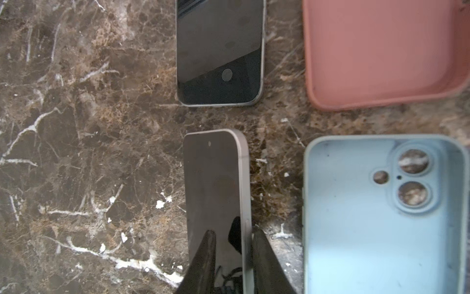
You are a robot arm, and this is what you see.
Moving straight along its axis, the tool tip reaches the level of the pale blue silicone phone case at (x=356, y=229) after 10mm.
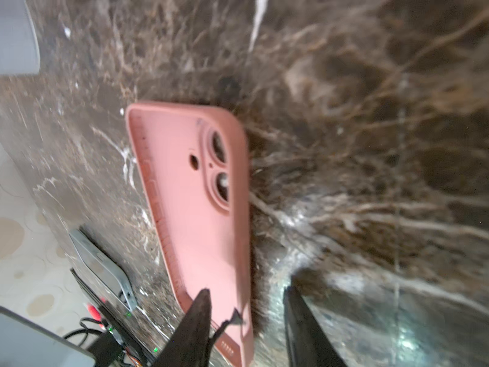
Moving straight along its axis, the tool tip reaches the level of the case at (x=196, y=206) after 31mm.
